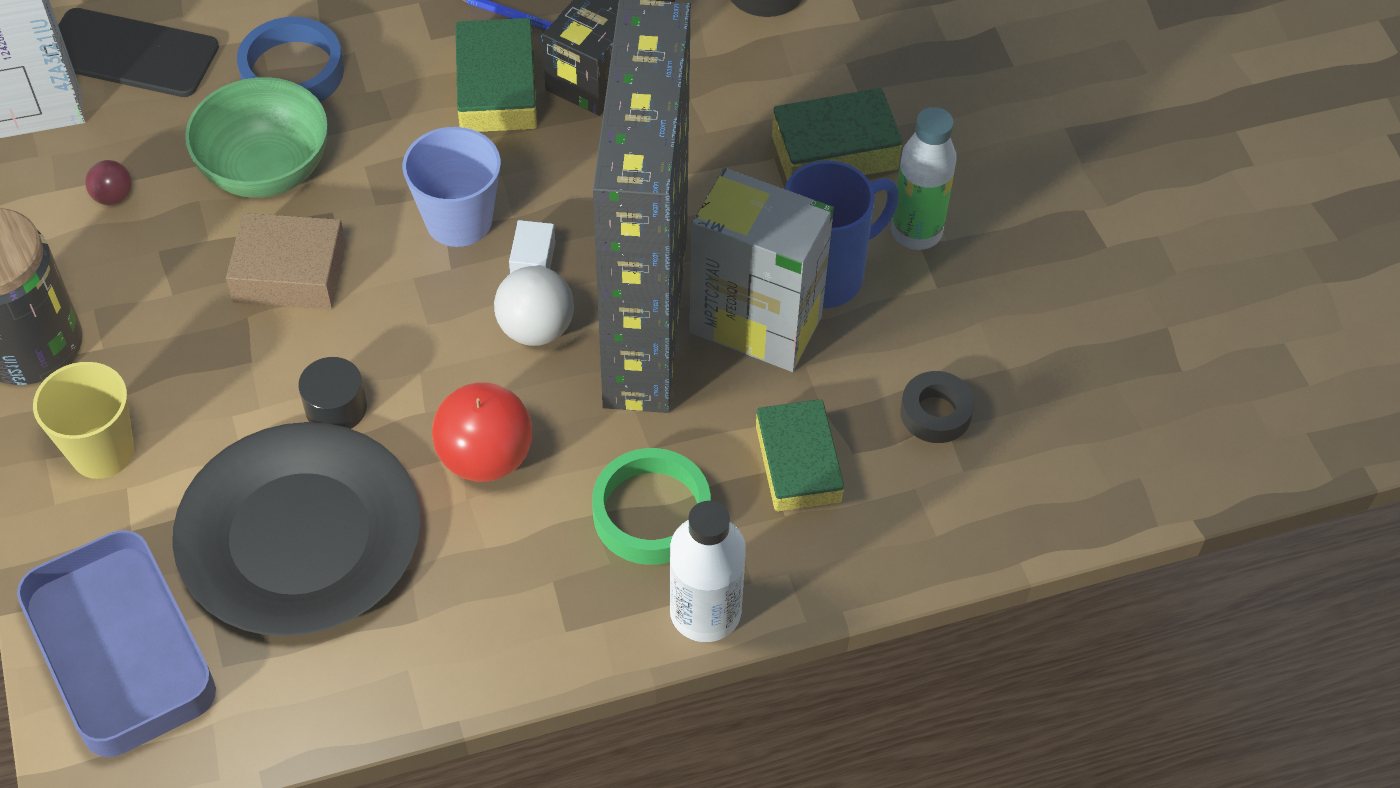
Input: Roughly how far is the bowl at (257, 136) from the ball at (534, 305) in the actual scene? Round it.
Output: ~1 ft
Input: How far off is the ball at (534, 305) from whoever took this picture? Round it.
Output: ~5 ft
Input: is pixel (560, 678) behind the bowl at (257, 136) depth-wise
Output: no
